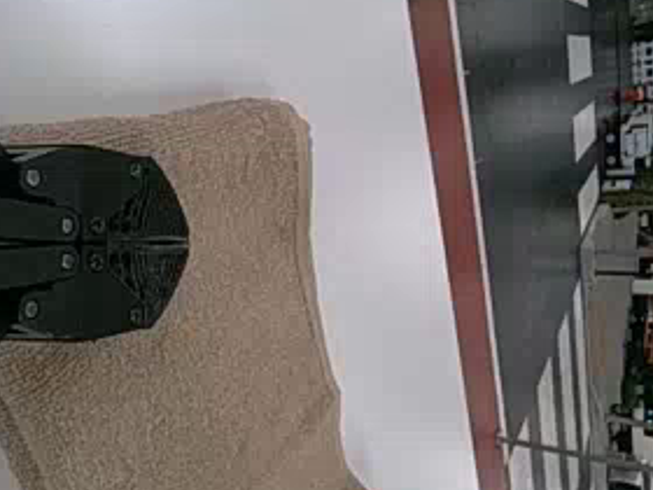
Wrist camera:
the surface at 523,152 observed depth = 3.99 meters
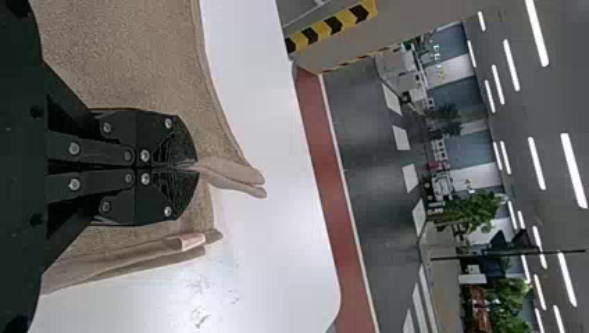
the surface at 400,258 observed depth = 4.60 meters
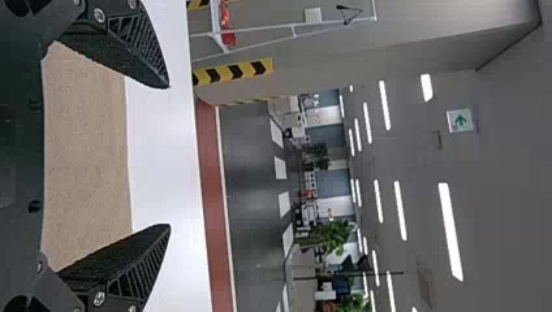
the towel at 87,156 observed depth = 0.34 meters
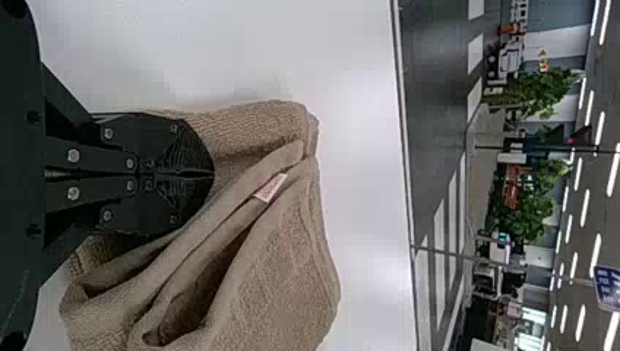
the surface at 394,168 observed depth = 0.45 meters
